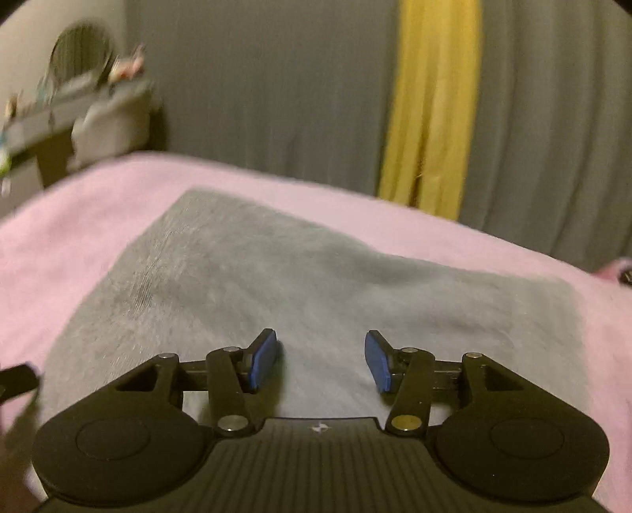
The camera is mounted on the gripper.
pixel (245, 270) camera distance: 169 mm
pixel (405, 364) range from camera: 99 mm
pixel (113, 108) to pixel (405, 364) straight line: 1501 mm
